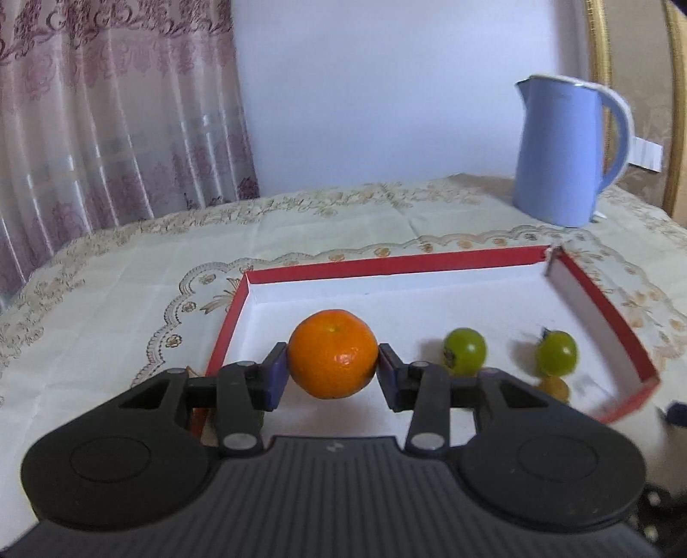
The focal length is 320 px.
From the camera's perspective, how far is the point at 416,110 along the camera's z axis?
950 mm

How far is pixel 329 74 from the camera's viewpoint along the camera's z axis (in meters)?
0.958

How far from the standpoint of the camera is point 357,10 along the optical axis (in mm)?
800

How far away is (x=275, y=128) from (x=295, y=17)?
0.450 meters

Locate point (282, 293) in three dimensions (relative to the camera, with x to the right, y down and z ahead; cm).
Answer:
(-4.9, 2.0, 29.6)

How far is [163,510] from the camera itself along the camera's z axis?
0.121 ft

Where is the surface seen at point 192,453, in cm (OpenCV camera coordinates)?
(-2.9, 3.7, 5.3)

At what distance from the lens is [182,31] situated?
0.789 meters

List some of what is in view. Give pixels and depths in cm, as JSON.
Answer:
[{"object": "green tomatoes", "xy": [465, 350], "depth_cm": 19.2}, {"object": "tangerine", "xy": [333, 354], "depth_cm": 13.0}]

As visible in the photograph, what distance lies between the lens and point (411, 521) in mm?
39

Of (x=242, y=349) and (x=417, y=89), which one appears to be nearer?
(x=242, y=349)

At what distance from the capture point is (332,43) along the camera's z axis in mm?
892

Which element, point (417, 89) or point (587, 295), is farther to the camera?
point (417, 89)

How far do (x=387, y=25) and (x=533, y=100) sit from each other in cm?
70.7

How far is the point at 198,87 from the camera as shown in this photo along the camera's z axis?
0.935m

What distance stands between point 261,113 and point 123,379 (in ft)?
3.736

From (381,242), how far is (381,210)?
101mm

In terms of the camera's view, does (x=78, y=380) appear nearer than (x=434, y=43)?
Yes
